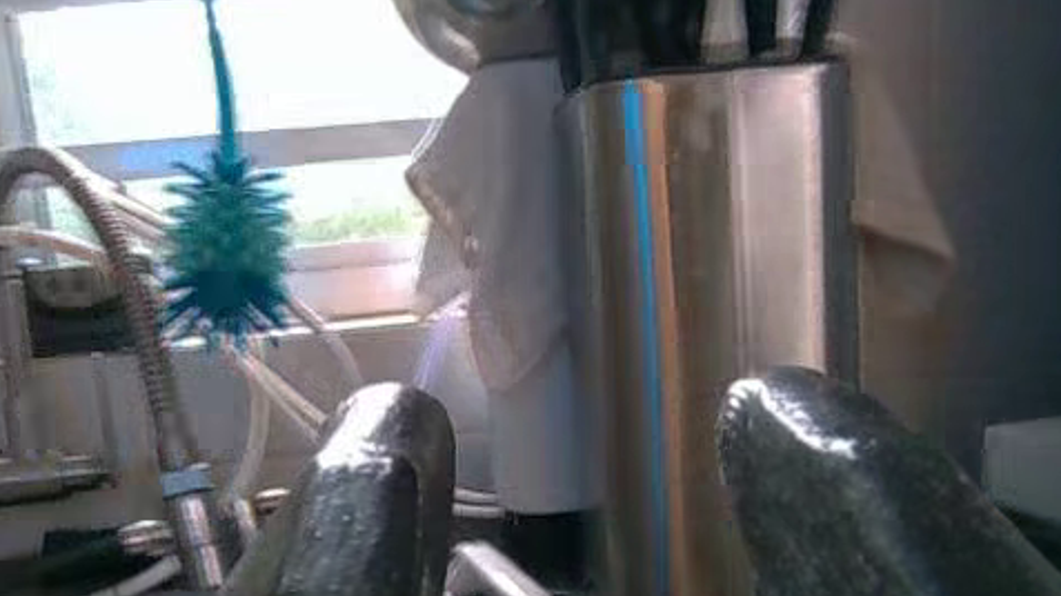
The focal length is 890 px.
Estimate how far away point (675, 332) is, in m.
0.352
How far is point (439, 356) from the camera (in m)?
0.564
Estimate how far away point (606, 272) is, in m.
0.368
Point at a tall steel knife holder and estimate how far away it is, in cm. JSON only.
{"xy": [710, 259], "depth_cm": 34.6}
